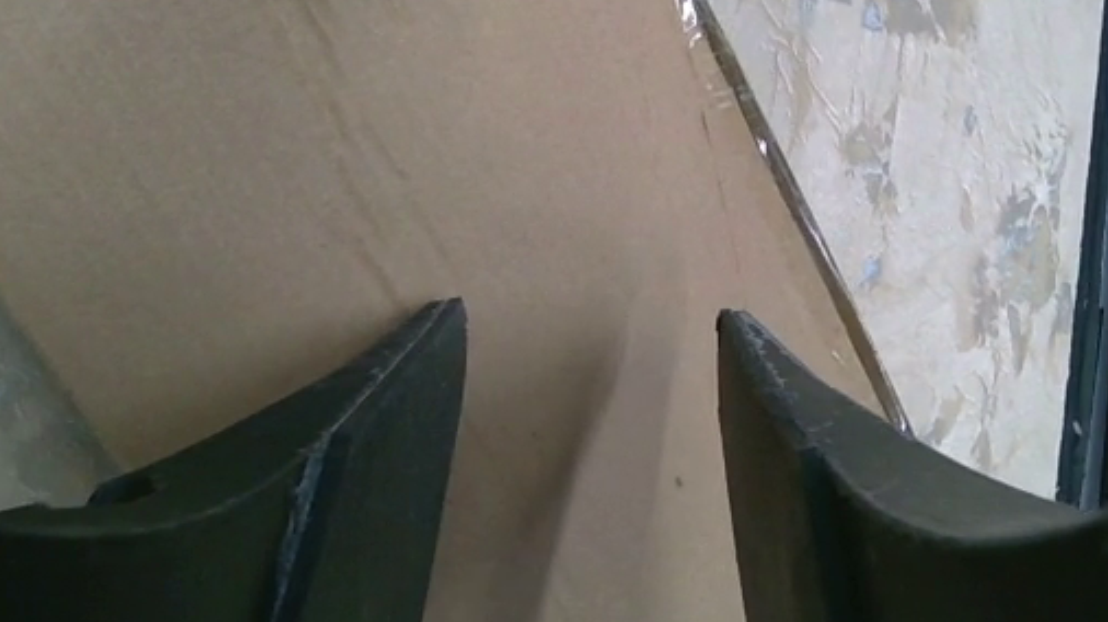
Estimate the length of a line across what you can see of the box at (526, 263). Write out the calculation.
Real size ≈ 13.1 cm
Opposite edges: (120, 461), (772, 145)
Size in pixels = sqrt((772 - 120)^2 + (461 - 145)^2) = 725 px
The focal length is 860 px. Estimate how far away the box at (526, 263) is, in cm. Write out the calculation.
Distance from the camera = focal length * real size / size in pixels = 860 * 13.1 / 725 = 15.5 cm
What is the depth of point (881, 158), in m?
0.258
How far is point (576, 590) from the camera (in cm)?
15.7
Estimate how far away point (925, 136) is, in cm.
27.0
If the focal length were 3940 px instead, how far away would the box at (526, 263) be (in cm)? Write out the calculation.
Distance from the camera = focal length * real size / size in pixels = 3940 * 13.1 / 725 = 71.2 cm
